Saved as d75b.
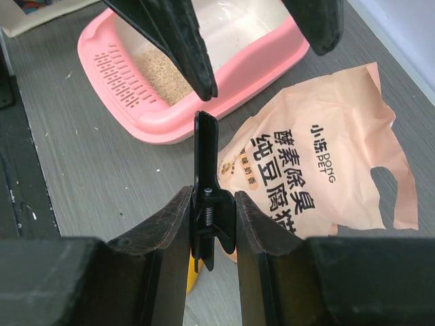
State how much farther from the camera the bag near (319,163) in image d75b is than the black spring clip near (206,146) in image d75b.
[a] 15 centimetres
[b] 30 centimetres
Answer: [a]
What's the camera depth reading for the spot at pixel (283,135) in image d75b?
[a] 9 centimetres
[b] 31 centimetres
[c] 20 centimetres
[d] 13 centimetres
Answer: [b]
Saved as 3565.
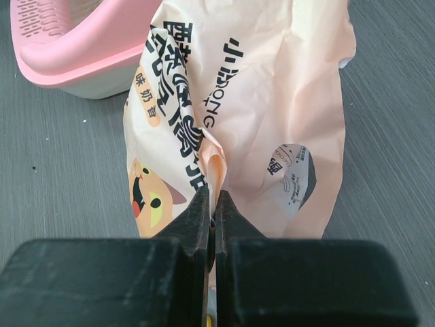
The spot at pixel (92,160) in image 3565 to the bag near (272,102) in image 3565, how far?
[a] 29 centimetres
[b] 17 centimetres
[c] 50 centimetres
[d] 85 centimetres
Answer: [a]
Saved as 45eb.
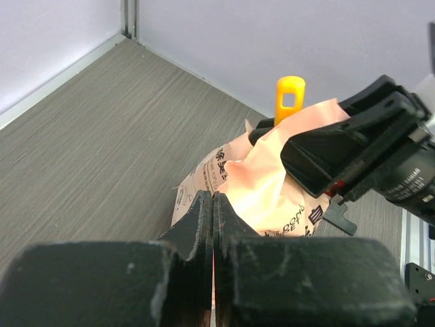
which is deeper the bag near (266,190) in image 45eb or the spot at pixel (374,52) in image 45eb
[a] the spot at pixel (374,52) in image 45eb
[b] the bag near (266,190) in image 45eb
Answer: [a]
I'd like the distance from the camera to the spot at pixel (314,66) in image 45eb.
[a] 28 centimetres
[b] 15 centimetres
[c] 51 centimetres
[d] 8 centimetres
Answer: [c]
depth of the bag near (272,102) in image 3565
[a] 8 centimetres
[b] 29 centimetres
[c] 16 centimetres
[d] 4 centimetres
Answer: [c]
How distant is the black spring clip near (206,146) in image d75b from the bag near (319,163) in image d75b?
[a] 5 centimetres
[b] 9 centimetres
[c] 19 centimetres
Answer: [c]
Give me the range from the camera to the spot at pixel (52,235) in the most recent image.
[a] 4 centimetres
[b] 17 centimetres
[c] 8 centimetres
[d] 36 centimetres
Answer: [d]
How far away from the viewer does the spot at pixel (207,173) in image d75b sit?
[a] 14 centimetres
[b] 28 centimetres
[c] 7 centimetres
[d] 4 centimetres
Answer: [a]
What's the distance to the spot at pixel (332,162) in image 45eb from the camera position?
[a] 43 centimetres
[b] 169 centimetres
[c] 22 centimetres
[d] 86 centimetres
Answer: [c]
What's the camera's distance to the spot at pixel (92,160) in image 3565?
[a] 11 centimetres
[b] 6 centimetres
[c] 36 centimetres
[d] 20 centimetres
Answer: [c]
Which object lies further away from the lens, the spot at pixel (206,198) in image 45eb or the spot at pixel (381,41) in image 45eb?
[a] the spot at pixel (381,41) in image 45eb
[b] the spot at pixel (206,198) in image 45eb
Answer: [a]
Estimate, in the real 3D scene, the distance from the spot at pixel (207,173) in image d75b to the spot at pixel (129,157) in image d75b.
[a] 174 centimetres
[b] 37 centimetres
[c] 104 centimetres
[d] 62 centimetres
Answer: [b]
